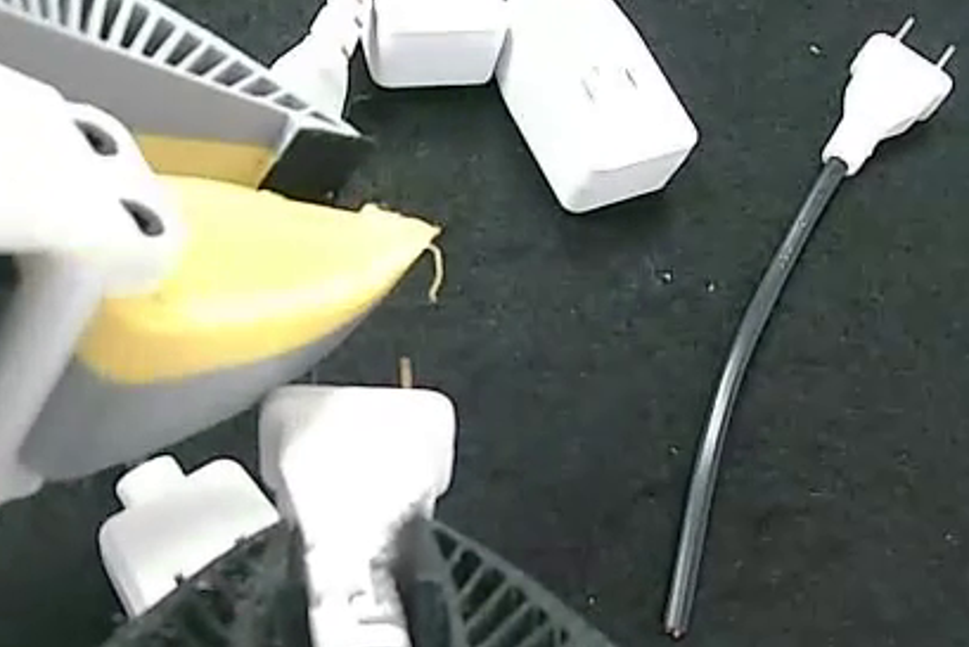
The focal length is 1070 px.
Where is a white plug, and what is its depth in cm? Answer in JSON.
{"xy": [598, 112], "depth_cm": 23.1}
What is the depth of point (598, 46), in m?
0.239
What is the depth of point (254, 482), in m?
0.203
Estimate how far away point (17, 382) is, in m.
0.093
